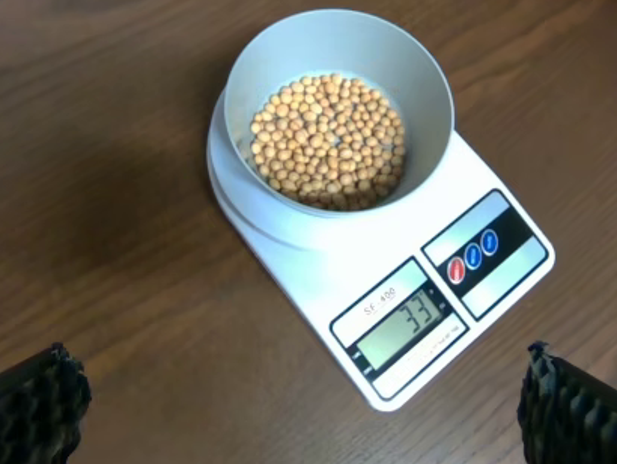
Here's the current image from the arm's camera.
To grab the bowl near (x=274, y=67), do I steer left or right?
left
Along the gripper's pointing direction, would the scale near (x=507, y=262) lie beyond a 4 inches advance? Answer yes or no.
yes
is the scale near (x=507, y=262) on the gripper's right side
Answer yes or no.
yes
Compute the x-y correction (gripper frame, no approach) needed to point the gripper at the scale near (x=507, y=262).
right 4.9 inches, down 3.6 inches
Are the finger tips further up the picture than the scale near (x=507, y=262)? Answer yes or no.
no
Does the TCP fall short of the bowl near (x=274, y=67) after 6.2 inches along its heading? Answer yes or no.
yes
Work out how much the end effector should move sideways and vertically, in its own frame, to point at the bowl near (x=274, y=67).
left 0.7 inches, up 0.9 inches
